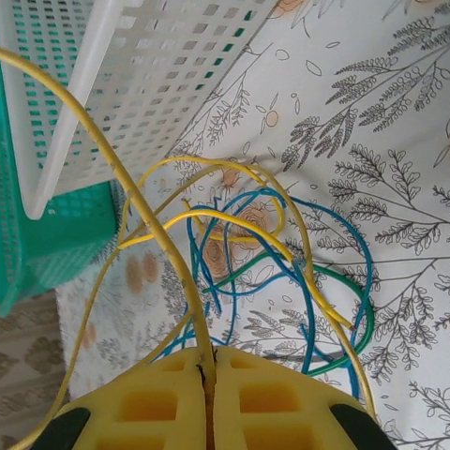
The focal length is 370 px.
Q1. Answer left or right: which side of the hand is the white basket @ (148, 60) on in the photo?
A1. Left

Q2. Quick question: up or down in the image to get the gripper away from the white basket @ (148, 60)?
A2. Down

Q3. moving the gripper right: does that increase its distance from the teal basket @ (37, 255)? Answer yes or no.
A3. Yes

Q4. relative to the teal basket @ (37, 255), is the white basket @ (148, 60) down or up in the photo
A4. Up

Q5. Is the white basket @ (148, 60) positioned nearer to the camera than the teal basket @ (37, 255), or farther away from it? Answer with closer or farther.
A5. Closer

